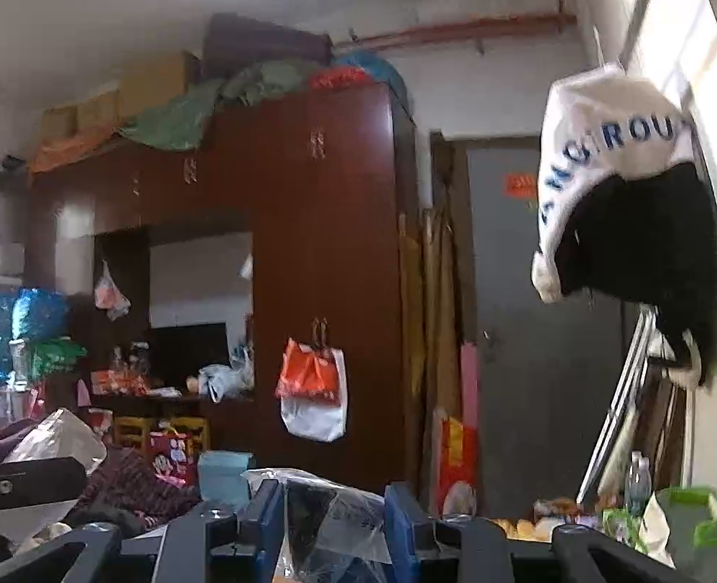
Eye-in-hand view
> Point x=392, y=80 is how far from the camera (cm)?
282.2
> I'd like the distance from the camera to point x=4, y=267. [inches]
124.6
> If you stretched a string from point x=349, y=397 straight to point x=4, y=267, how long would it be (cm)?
260.5
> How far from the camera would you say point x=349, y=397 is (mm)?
2511
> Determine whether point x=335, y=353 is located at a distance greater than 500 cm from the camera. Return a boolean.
False
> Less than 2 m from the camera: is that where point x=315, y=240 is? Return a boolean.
False
